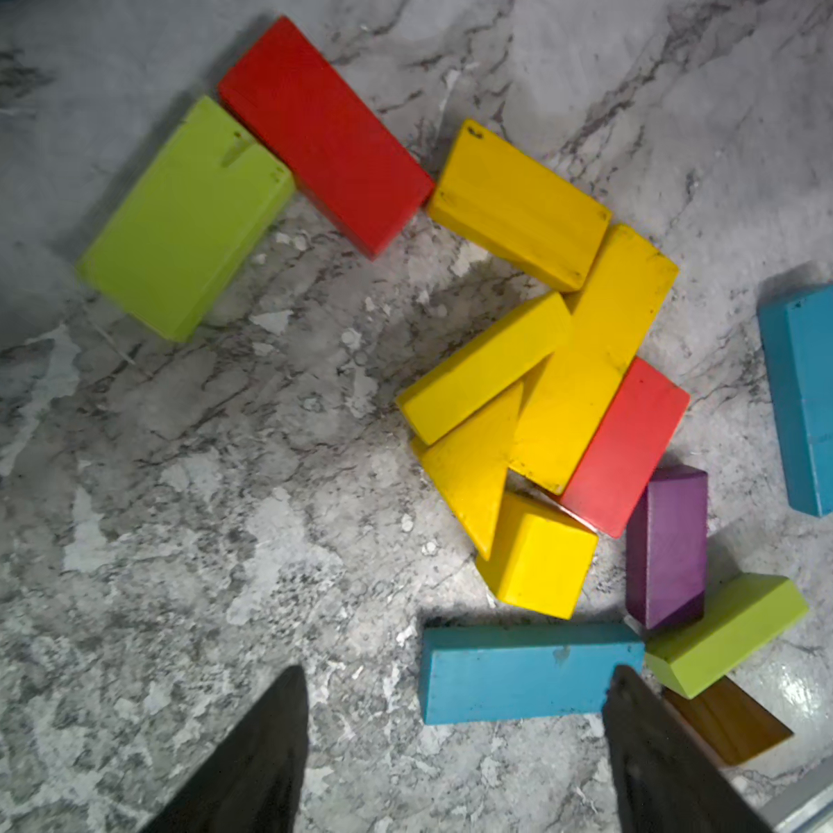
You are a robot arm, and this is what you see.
How far must I push the gripper forward so the fingertips line up with the yellow bar @ 520,339? Reply in plain English.
7.5 cm forward.
To aim at the yellow block @ 502,200, must I shift up or down in what my camera sees? Reply in plain English.
The answer is up.
Tell me how much farther the gripper must advance to line up with the yellow block @ 502,200. Reply in plain English.
10.2 cm or so.
The yellow block @ 502,200, left or right of the fingertips, and how much? Reply in plain English.
Probably 1.7 cm right.
Determine the vertical component, in the gripper camera image, of the yellow bar @ 520,339's offset from the gripper's pointing line. Reply in plain English.
Shift 4.5 cm up to line up.
Relative to the hand, does the yellow bar @ 520,339 fall on the left or right? Reply in plain English.
Right, judging by the image.
